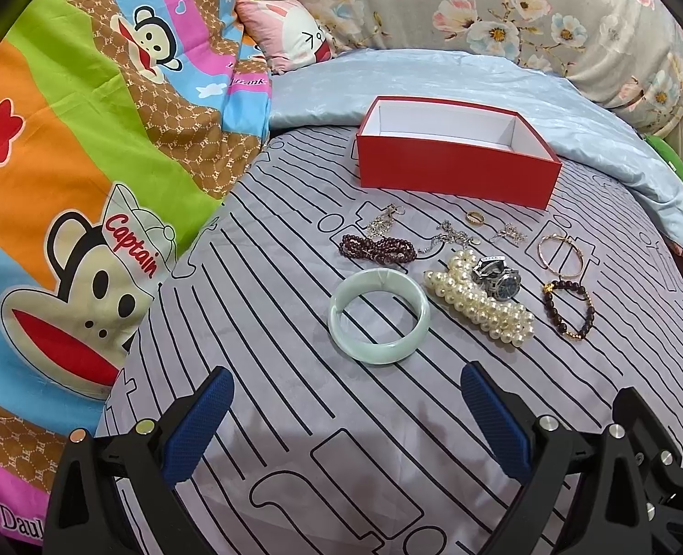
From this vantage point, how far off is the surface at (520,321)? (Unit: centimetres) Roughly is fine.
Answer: Approximately 17 centimetres.
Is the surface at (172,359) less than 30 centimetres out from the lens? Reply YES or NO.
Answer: YES.
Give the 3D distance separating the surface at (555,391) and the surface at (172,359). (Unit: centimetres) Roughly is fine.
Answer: The distance is about 30 centimetres.
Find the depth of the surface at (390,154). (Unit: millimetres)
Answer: Roughly 271 millimetres from the viewpoint.
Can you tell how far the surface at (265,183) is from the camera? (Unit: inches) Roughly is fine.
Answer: The surface at (265,183) sits about 13 inches away.
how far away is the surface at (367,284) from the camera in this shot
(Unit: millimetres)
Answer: Maybe 218 millimetres.
